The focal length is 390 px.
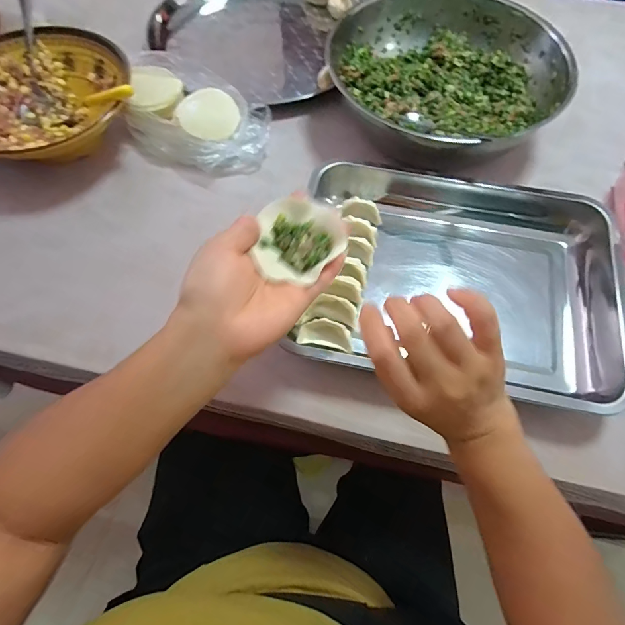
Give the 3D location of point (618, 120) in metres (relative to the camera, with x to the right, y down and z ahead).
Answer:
(0.460, -0.285, 0.579)

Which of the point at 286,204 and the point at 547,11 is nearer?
the point at 286,204

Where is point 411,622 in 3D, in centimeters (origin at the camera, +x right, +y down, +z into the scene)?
(13.7, 42.6, 49.6)

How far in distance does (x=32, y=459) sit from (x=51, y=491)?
0.026 m

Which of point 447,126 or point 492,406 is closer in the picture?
point 492,406

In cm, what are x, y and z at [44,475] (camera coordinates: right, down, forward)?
(-17.2, 10.5, 24.9)

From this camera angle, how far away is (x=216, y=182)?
533mm

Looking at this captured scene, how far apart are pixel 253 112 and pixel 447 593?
2.329 ft

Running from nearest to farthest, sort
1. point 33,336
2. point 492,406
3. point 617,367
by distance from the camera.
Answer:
1. point 492,406
2. point 617,367
3. point 33,336

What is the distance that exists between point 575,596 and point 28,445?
1.228ft

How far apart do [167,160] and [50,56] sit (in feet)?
0.703

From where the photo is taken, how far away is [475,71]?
555 millimetres

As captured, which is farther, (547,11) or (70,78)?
(547,11)

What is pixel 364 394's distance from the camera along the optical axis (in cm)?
38.8

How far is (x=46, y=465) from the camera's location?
0.815 feet

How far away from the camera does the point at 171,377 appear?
0.835ft

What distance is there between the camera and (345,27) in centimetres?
54.6

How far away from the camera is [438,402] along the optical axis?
0.747 feet

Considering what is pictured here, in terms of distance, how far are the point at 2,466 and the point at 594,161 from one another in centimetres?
76.1

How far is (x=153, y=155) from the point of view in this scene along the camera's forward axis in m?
0.542

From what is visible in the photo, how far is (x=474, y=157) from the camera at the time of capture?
0.544 metres

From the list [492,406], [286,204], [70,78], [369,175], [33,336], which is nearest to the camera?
[492,406]

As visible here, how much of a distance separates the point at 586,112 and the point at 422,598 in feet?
2.496
